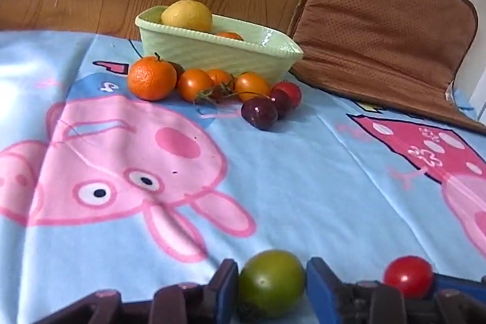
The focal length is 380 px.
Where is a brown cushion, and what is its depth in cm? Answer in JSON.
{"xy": [383, 36], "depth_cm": 58.7}
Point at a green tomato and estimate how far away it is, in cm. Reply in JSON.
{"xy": [270, 282], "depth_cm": 14.1}
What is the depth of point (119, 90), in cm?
29.3
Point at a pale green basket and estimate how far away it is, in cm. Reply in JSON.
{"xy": [217, 49], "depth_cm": 33.1}
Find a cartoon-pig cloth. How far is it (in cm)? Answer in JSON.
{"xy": [318, 178], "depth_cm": 27.2}
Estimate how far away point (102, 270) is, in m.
0.149
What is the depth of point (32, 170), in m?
0.179
